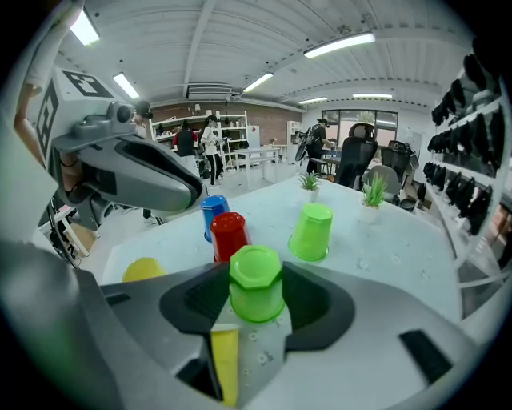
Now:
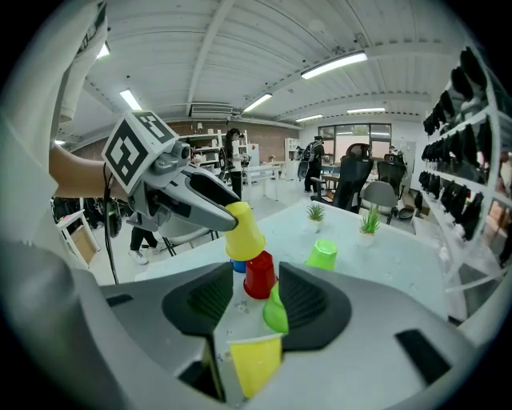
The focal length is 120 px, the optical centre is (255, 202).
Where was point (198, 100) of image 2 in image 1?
[195, 81]
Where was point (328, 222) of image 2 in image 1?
[324, 195]
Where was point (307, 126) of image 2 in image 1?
[311, 109]
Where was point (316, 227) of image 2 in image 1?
[310, 198]
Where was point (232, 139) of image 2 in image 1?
[230, 120]
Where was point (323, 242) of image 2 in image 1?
[313, 206]
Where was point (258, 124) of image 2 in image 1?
[258, 105]
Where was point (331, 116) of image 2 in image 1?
[336, 100]
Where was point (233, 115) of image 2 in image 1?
[232, 96]
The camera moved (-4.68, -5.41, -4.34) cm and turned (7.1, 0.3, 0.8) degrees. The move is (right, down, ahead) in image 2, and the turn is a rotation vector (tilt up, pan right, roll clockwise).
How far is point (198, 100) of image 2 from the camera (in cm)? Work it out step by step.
Same point in image 1: (195, 81)
Lens distortion: too large to triangulate
Depth ≈ 260.6 cm
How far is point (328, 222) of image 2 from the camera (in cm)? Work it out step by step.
Same point in image 1: (324, 195)
Lens distortion: too large to triangulate
Depth ≈ 41.6 cm
